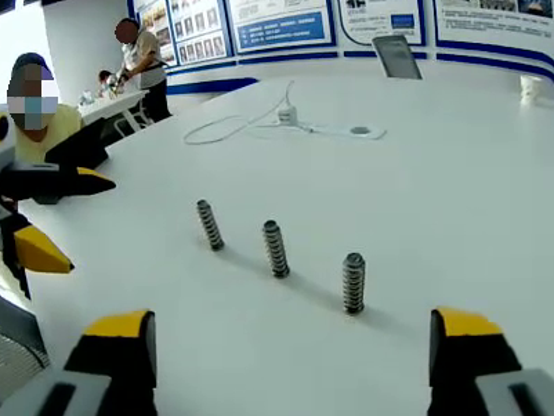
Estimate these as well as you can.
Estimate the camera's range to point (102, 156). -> That's 67.0 centimeters.
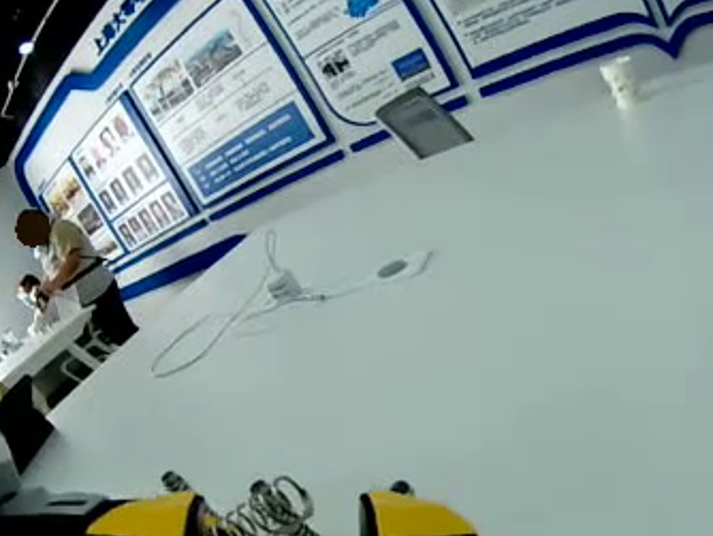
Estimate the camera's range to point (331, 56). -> That's 217.1 centimeters.
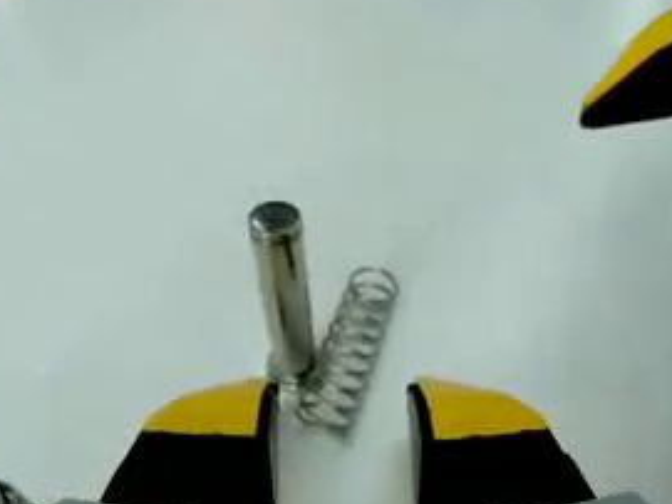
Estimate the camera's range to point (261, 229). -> That's 10.9 centimeters.
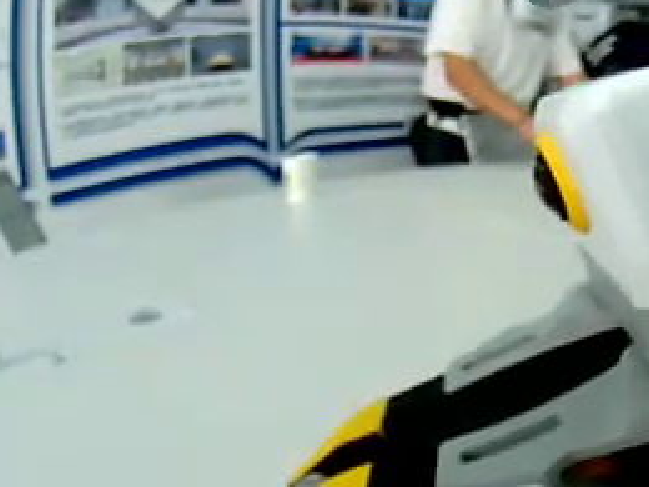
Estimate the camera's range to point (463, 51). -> That's 143.3 centimeters.
